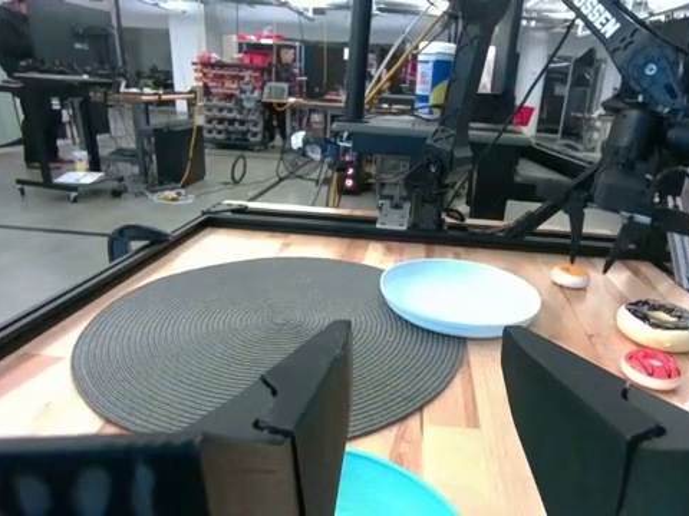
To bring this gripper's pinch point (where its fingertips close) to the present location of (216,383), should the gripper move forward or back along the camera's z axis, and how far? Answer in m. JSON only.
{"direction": "forward", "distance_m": 0.258}

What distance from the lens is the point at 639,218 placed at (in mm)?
504

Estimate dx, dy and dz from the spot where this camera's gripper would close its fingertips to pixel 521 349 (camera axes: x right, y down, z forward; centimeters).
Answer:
(1.5, -0.2, -1.6)

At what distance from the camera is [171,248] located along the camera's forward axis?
2.124 feet

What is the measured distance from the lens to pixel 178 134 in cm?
305.5

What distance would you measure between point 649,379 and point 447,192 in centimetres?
39.5

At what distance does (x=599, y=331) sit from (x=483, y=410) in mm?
208

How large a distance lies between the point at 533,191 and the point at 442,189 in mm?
342

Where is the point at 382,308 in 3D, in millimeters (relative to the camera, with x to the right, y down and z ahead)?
(42, 55, 501)

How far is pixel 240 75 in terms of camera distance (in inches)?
148.24

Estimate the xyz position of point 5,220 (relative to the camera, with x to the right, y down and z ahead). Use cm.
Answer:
(-193.2, -21.7, 285.3)

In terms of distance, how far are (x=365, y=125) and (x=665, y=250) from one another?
50.4cm

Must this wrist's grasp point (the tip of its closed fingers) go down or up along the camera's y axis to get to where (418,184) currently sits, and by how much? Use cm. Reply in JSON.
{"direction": "up", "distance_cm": 13.3}

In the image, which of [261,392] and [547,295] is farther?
[547,295]

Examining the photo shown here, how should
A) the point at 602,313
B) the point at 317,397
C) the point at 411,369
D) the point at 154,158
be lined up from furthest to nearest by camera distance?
the point at 154,158
the point at 602,313
the point at 411,369
the point at 317,397

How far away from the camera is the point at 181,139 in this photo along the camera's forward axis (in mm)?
3076

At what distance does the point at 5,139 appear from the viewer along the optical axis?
158.16 inches

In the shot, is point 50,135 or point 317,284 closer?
point 317,284

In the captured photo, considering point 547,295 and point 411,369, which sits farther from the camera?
point 547,295

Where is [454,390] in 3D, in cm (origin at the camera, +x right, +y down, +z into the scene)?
(8.9, 10.7, 36.7)

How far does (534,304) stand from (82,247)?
2.60m

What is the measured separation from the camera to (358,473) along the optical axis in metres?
0.27

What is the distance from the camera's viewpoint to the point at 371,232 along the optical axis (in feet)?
2.39

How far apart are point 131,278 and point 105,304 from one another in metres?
0.07

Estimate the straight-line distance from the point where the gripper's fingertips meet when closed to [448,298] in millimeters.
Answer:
429

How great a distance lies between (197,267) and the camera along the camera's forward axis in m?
0.60

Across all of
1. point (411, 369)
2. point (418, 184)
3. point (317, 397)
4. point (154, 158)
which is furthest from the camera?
point (154, 158)
